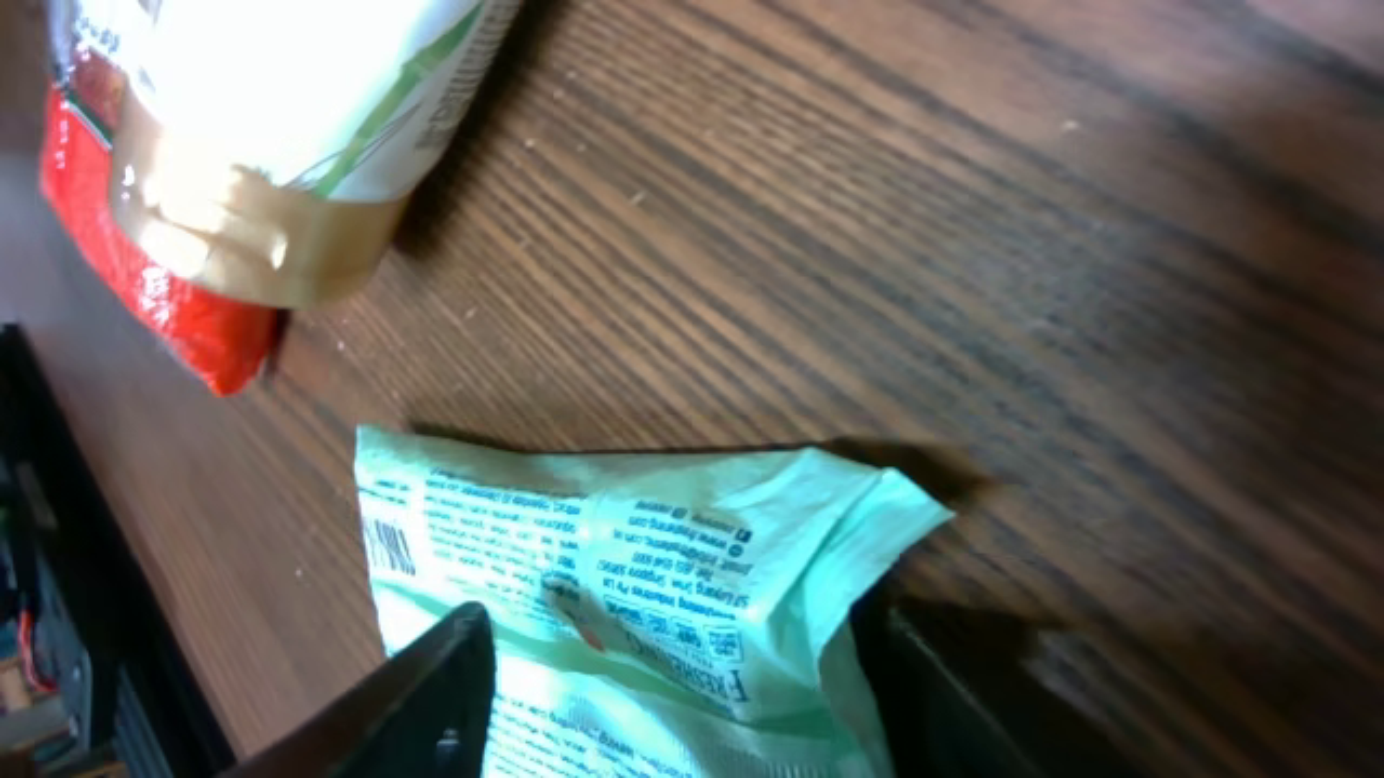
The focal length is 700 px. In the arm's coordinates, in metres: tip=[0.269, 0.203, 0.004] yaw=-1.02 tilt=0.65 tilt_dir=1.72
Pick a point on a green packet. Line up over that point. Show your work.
Green packet: pixel (664, 571)
Going straight down, the gripper lands at: (684, 642)
Error right in the picture ≈ -0.003 m
Error up in the picture ≈ 0.010 m
Picture right, in the arm's axes = (cos(yaw), sin(yaw)) = (cos(-1.02), sin(-1.02)) = (0.523, -0.852)
Picture up, in the arm's axes = (-sin(yaw), cos(yaw)) = (0.852, 0.523)
Move = error right * picture right + error up * picture up = -0.003 * (0.523, -0.852) + 0.010 * (0.852, 0.523) = (0.007, 0.008) m
Target = tip + move = (0.269, 0.203) + (0.007, 0.008) = (0.276, 0.211) m
Distance to move = sqrt(0.007^2 + 0.008^2) = 0.011 m
Lined up before the move (within 0.02 m)? 0.011 < 0.02, so yes
